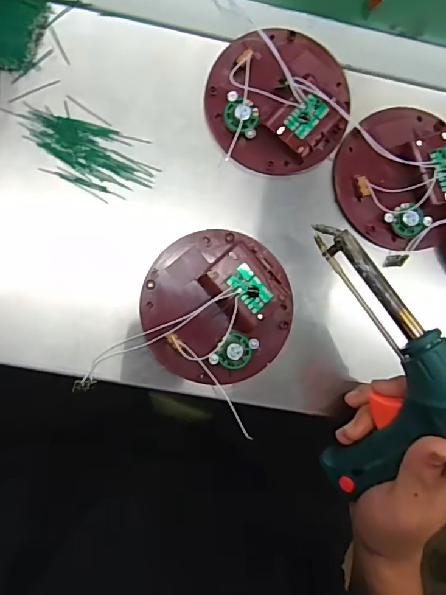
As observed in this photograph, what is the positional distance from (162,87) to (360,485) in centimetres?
35.0

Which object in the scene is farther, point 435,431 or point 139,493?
point 139,493

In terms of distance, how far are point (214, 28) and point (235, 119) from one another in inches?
3.45

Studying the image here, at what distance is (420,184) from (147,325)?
25.6 centimetres

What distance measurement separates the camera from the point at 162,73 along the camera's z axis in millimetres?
384

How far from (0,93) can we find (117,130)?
9.7 cm

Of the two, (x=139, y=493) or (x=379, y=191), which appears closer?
(x=379, y=191)

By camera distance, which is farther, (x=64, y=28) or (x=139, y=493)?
(x=139, y=493)

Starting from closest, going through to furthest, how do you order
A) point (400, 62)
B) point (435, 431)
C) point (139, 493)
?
point (435, 431) → point (400, 62) → point (139, 493)

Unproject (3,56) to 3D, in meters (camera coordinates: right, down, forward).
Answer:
(-0.177, -0.197, 0.355)

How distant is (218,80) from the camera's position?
1.250 ft

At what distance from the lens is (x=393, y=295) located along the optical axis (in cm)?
31.6

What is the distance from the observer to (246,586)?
55.6 centimetres

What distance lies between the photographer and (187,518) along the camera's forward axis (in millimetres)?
579

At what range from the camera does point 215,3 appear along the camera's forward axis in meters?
0.389

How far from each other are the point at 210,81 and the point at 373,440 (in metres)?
0.309

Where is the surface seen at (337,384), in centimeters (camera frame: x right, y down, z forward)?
(10.3, 7.4, 44.6)

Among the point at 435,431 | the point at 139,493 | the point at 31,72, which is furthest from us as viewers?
the point at 139,493

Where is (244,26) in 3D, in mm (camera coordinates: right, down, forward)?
(18, -236, 389)

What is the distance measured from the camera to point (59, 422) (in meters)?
0.361

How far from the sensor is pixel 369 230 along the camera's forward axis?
1.334 feet

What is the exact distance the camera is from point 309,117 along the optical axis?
37.9 centimetres

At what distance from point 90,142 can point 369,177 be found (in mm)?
234
